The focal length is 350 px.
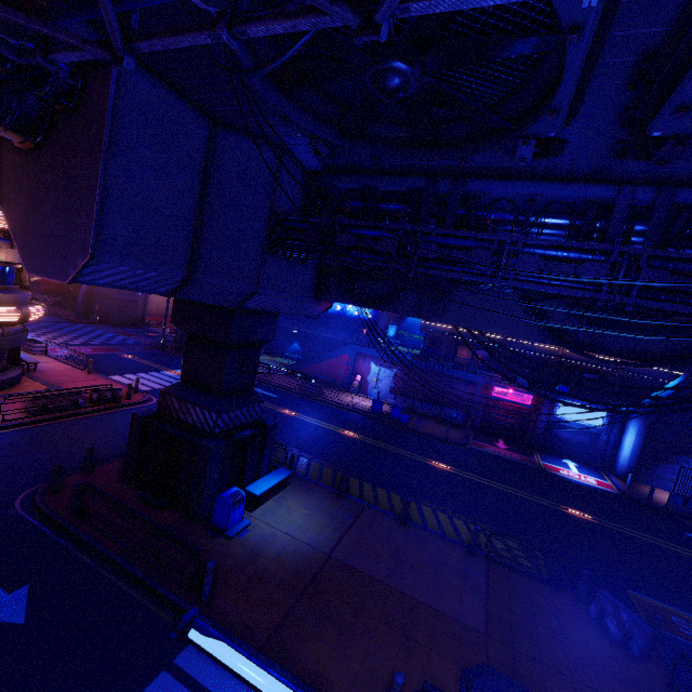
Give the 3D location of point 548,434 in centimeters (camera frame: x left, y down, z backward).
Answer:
(-1750, 761, -2988)

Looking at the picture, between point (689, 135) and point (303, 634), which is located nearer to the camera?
point (689, 135)

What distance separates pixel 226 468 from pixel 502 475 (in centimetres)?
1750

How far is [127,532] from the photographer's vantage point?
1075cm

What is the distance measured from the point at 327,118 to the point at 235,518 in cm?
1206

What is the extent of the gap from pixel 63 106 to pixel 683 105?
1165 cm

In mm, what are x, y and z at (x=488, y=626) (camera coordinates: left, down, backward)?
(-4109, 8109, -10000)

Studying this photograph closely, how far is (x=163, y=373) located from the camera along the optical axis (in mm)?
29188

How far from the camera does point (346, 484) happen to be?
55.3 feet

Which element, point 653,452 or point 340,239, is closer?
point 340,239

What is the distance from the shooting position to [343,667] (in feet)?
26.3

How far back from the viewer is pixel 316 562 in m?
11.1

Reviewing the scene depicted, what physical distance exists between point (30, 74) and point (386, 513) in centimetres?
1677

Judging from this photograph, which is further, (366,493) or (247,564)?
(366,493)

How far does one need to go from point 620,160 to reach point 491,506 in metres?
15.8

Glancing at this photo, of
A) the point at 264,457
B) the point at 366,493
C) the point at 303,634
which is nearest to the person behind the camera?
the point at 303,634

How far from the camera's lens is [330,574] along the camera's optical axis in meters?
10.7

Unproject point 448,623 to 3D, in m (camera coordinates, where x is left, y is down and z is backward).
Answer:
(-2.90, 7.88, -9.83)

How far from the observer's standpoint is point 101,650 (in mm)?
7539

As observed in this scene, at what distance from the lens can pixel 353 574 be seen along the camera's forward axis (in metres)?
10.9

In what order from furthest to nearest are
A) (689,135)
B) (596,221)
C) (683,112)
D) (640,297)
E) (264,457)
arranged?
(264,457) > (596,221) > (640,297) > (689,135) > (683,112)

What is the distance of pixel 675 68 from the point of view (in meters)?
4.21

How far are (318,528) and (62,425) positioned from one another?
1382cm
